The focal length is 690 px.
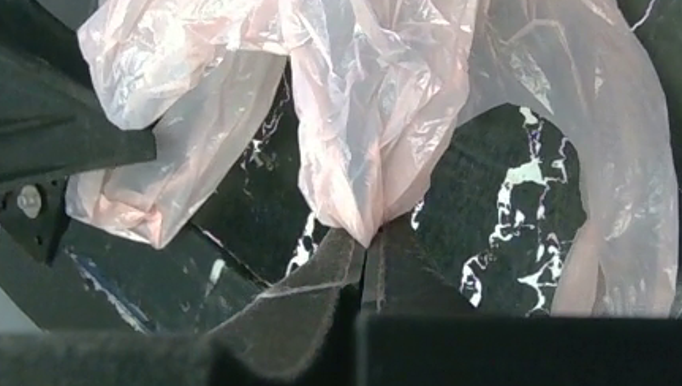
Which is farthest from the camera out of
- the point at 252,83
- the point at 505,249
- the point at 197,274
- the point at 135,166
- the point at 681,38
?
the point at 197,274

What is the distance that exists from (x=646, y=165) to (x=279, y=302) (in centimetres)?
16.1

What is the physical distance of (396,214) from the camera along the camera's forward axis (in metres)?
0.135

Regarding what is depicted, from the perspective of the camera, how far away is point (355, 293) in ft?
0.313

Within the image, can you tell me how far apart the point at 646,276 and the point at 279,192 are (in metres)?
0.160

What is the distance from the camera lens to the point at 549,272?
240 mm

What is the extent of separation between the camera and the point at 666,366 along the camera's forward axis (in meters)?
0.032

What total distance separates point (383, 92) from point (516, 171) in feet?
0.394

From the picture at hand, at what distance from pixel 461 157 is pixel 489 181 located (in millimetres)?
14

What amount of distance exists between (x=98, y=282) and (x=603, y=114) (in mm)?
294

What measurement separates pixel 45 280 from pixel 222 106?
0.667 feet

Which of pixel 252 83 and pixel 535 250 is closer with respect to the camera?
pixel 535 250

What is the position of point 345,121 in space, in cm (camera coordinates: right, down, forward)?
(0.1, -1.4, 13.3)

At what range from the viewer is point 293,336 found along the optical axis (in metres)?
0.079

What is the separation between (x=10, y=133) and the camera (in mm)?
276

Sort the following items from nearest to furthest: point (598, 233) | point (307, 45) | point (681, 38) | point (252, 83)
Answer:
point (307, 45)
point (681, 38)
point (598, 233)
point (252, 83)

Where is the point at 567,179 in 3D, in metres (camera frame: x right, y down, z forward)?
(0.078, -0.005, 0.231)

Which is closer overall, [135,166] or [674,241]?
[674,241]

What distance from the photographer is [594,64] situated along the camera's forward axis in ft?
0.691

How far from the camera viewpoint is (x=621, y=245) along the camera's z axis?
0.219 metres

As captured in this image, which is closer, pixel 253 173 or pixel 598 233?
pixel 598 233

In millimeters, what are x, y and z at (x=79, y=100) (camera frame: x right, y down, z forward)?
(-102, -37, 279)

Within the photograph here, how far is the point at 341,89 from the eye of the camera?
13.4cm
